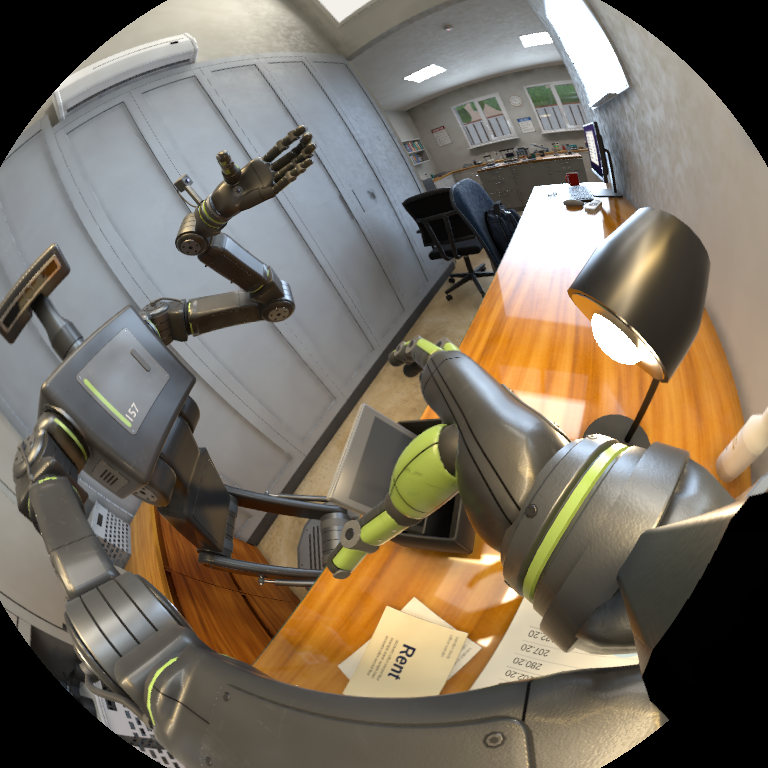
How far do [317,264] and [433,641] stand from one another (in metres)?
1.676

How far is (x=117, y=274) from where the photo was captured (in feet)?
2.143

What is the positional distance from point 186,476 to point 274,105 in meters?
2.059

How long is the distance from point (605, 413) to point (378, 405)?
1468mm

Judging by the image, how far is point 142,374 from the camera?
0.343 m

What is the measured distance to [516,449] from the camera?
0.231 ft

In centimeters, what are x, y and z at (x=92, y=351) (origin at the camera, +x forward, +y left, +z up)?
(24.3, 47.8, 5.3)

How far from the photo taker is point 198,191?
82.8 cm

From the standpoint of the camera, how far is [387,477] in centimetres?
29.1

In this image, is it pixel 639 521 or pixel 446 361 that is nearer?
pixel 639 521

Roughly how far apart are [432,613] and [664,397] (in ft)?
1.506

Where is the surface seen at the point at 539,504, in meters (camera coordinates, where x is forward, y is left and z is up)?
(0.054, -0.039, -0.030)

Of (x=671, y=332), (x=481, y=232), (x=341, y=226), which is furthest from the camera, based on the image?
(x=341, y=226)

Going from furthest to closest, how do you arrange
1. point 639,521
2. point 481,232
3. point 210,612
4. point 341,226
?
point 341,226 → point 481,232 → point 210,612 → point 639,521

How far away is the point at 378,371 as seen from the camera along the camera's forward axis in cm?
194.9

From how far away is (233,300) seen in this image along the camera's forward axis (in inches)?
21.13

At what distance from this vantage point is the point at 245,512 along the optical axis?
4.181 feet

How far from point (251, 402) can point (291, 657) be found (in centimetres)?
121.0

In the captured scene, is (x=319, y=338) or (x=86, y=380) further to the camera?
(x=319, y=338)

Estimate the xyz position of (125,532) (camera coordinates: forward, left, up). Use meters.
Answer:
(0.657, 1.180, -0.678)

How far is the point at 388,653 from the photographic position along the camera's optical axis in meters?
0.209

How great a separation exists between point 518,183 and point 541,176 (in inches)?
15.78
